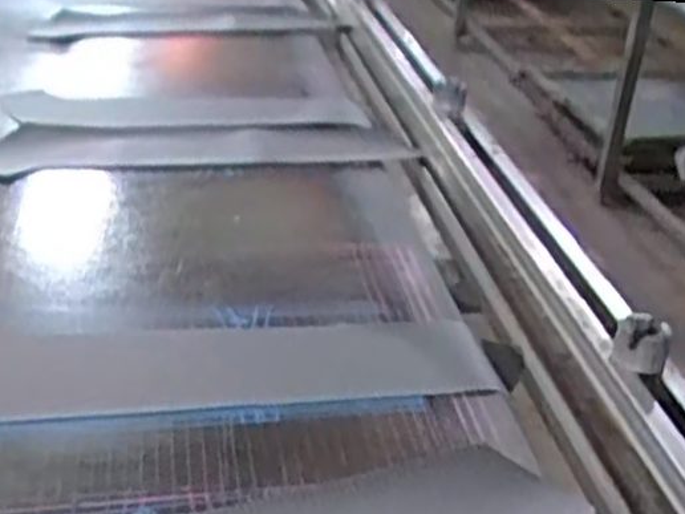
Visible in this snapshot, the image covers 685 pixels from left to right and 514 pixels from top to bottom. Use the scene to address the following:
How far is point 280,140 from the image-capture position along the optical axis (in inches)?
41.15

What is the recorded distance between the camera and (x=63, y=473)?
576 millimetres

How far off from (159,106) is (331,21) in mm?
668

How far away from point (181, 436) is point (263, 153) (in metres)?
0.505

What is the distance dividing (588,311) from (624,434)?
0.122 meters

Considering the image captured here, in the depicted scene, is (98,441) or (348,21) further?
(348,21)

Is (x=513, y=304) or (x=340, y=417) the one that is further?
(x=513, y=304)

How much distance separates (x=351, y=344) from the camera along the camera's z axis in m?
0.727

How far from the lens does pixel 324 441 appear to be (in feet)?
2.046

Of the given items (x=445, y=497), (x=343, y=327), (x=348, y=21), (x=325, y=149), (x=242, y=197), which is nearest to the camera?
(x=445, y=497)

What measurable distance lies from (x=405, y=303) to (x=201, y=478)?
0.881 feet

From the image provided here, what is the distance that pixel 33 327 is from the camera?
718 millimetres

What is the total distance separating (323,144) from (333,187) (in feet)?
0.288

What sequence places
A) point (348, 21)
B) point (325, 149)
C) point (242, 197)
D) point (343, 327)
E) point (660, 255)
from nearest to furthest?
point (343, 327), point (242, 197), point (325, 149), point (348, 21), point (660, 255)

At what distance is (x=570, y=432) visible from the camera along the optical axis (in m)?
0.656

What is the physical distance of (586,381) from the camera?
0.683m

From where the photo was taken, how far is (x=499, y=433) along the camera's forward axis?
62.5 centimetres

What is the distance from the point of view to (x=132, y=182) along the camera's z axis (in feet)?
3.079

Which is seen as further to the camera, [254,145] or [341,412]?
[254,145]

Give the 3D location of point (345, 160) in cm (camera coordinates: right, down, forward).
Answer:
(0.4, -11.0, 104.4)

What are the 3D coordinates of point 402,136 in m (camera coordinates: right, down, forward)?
(0.077, -0.154, 1.176)

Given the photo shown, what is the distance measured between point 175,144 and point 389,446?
0.587 m

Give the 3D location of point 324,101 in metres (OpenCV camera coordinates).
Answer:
(-0.023, -0.199, 1.181)
